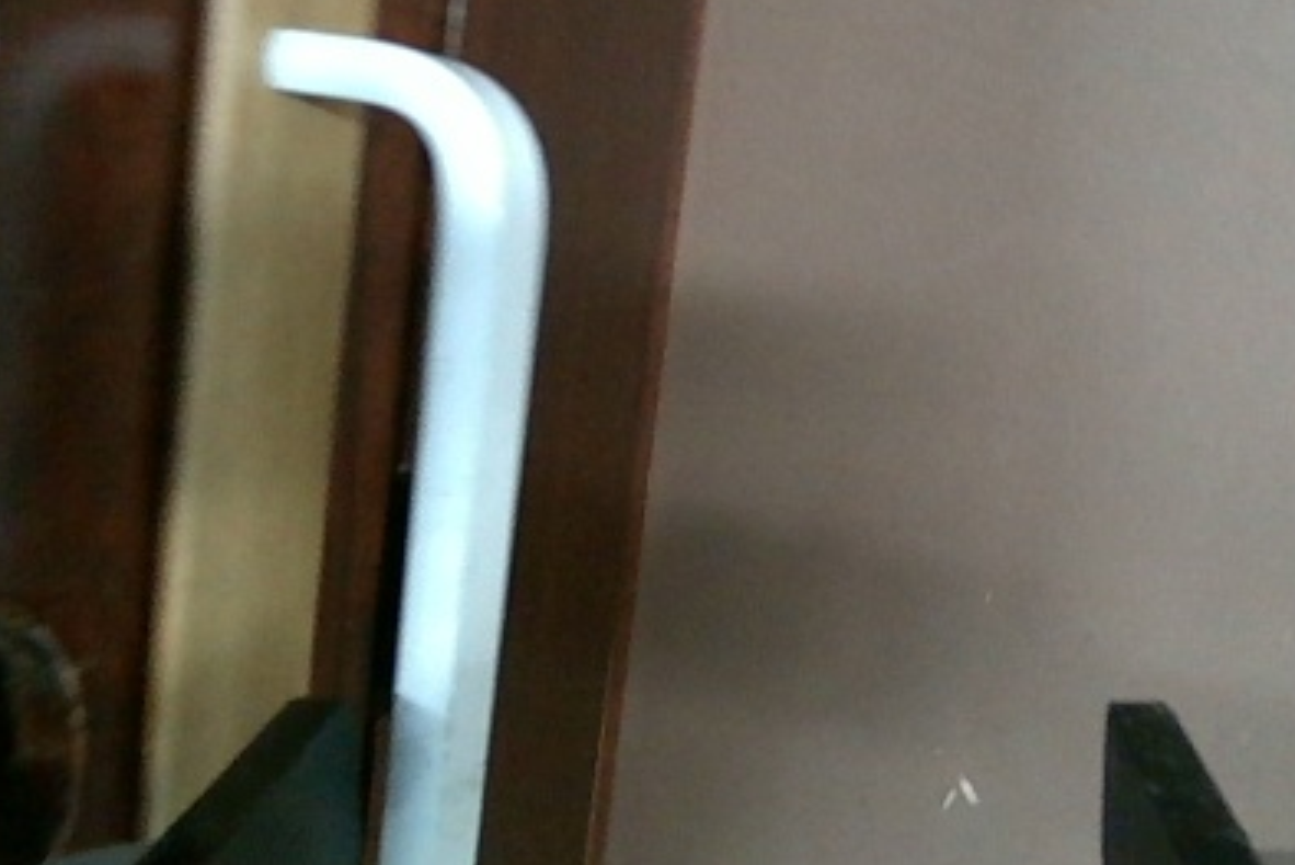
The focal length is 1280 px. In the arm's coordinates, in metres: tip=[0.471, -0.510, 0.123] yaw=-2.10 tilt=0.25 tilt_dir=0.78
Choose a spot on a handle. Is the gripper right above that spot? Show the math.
Handle: pixel (474, 126)
Where the gripper would land: (903, 543)
Gap right in the picture ≈ -0.019 m
Gap up in the picture ≈ 0.082 m
Picture right, in the arm's axes = (cos(yaw), sin(yaw)) = (cos(-2.10), sin(-2.10)) = (-0.505, -0.863)
Picture up, in the arm's axes = (-sin(yaw), cos(yaw)) = (0.863, -0.505)
Move = gap right × picture right + gap up × picture up = -0.019 × (-0.505, -0.863) + 0.082 × (0.863, -0.505) = (0.080, -0.025) m
Target = tip + move = (0.471, -0.510) + (0.080, -0.025) = (0.551, -0.535) m
Length of the move = √(0.080² + (-0.025)²) = 0.084 m
Lined up (within 0.02 m)? 0.084 ≥ 0.02, so no
